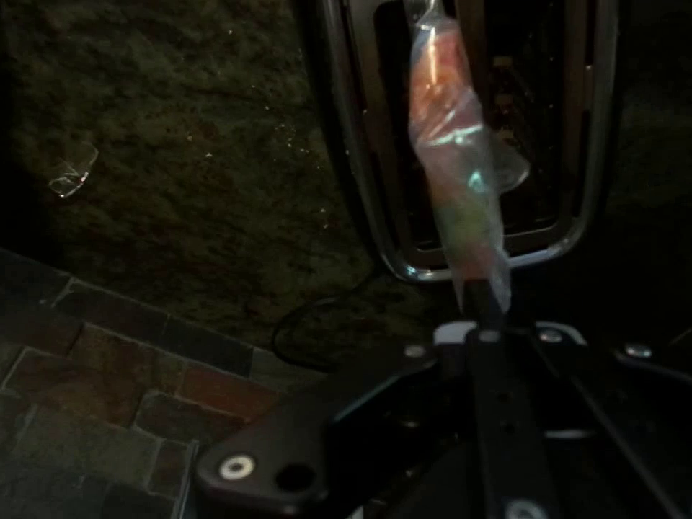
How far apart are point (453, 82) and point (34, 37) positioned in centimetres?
37.9

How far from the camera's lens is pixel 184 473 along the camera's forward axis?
0.462 meters

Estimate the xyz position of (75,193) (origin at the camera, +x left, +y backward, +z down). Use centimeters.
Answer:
(23.8, -49.0, -5.8)

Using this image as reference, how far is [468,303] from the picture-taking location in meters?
0.149

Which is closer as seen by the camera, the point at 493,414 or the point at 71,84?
the point at 493,414

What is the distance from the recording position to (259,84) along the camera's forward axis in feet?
1.418

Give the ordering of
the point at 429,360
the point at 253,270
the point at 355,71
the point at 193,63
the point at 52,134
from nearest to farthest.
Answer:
the point at 429,360, the point at 355,71, the point at 193,63, the point at 52,134, the point at 253,270

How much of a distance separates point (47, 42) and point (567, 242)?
1.305ft

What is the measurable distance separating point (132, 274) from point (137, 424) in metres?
0.150

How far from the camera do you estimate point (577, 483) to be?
8.2cm

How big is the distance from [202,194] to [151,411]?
0.199 m

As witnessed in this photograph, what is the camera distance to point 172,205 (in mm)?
498

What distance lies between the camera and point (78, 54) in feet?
1.372

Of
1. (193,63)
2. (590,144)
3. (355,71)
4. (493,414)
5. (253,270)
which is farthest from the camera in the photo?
(253,270)

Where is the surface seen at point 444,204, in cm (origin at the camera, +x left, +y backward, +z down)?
(-3.0, -15.7, -1.7)

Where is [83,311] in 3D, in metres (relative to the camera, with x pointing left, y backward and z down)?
(0.248, -0.526, 0.049)

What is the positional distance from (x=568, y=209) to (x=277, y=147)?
0.263 meters

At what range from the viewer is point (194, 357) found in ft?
1.830

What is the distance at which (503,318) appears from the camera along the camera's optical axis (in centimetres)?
14.0

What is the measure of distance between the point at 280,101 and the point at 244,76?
3.3 cm

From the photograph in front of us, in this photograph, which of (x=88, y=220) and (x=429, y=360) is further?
(x=88, y=220)

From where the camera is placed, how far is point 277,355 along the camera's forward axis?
61.8 centimetres

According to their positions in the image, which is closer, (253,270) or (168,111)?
(168,111)
